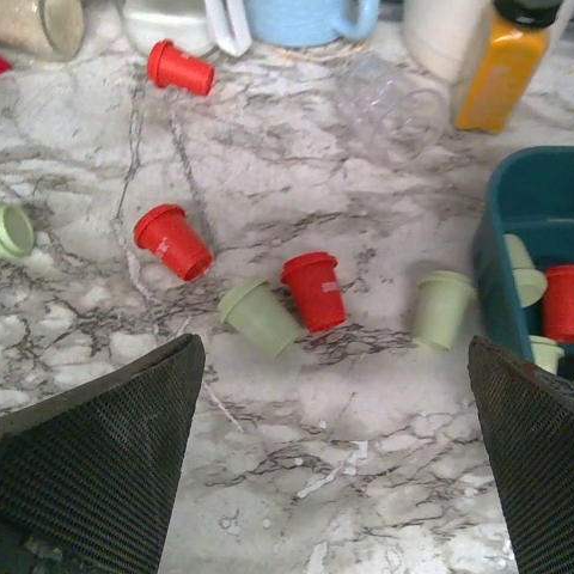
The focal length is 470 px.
Starting from the middle of the photo, should the arm slide left or right to avoid the black cap at pixel 539,18?
left
From the camera's view, to which side is the gripper displaced from the black cap at pixel 539,18, left or right?
left
